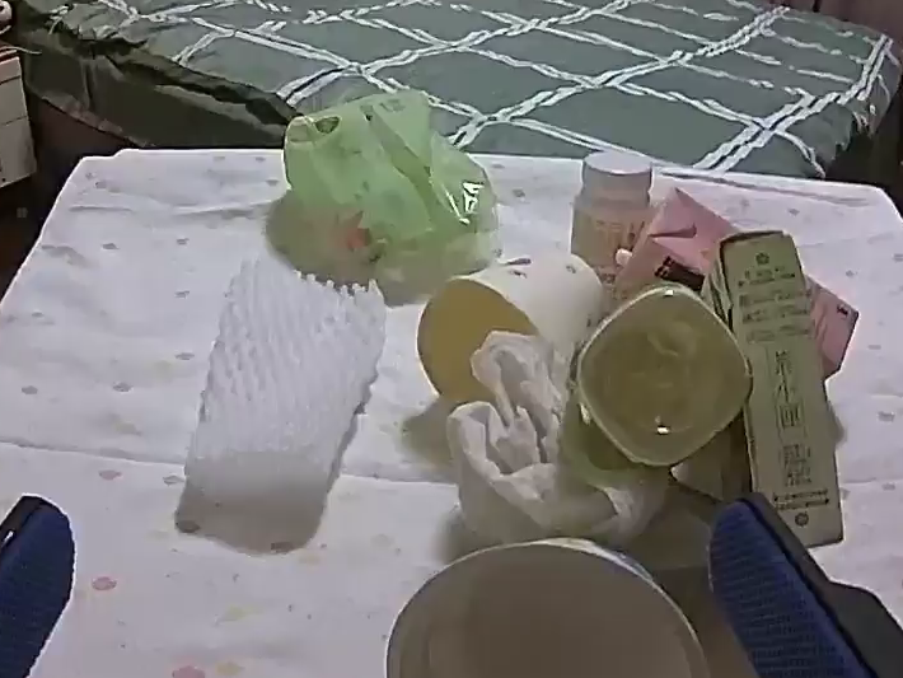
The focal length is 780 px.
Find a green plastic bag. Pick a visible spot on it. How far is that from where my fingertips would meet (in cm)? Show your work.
Where the fingertips would meet: at (379, 496), depth ≈ 13.1 cm
Green plastic bag: at (383, 200), depth ≈ 45.8 cm
Ahead = object depth - fingertip depth = 45.8 - 13.1 = 32.7 cm
Right of the fingertips ≈ 0.2 cm
Down from the fingertips ≈ -8.9 cm
Distance = √(ahead² + right² + down²) = √(32.7² + 0.2² + (-8.9)²) = 33.9 cm
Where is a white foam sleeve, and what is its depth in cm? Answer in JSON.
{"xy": [281, 416], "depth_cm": 33.5}
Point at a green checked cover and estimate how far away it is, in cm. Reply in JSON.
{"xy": [466, 34], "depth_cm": 161.4}
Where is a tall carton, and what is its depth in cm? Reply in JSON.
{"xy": [777, 391], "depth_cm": 25.0}
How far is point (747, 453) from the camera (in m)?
0.248
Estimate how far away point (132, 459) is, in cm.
34.0
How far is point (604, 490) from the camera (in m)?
0.229
